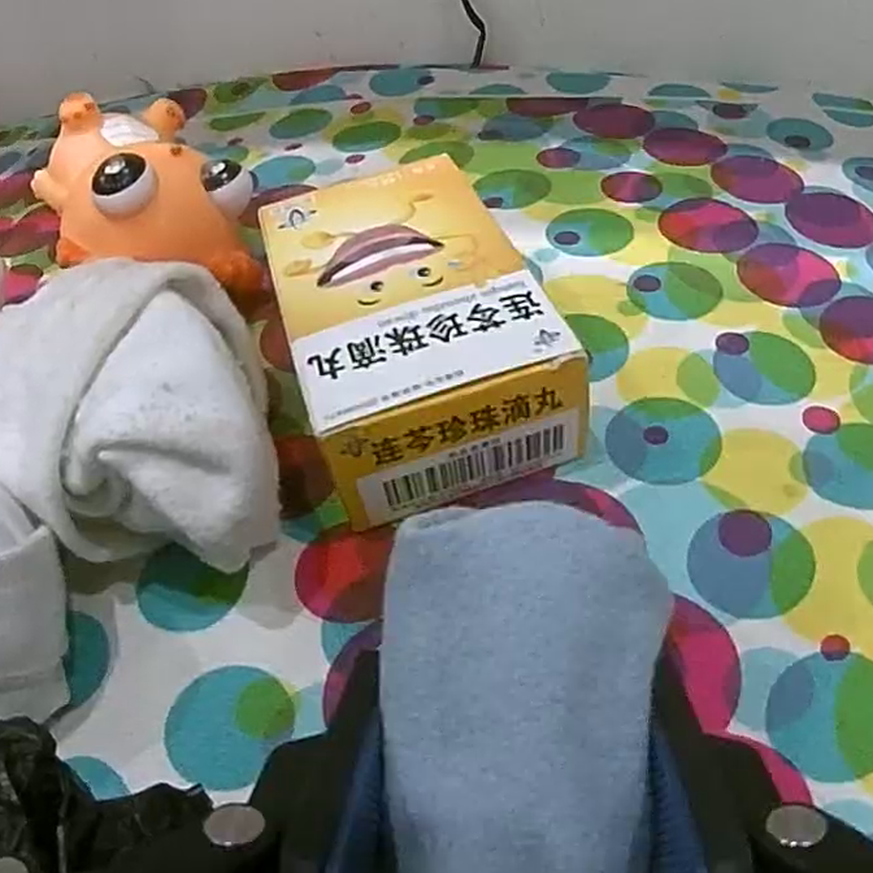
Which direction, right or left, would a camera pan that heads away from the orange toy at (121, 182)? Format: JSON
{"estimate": "right"}

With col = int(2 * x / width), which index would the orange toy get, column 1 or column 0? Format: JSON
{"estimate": "column 0"}

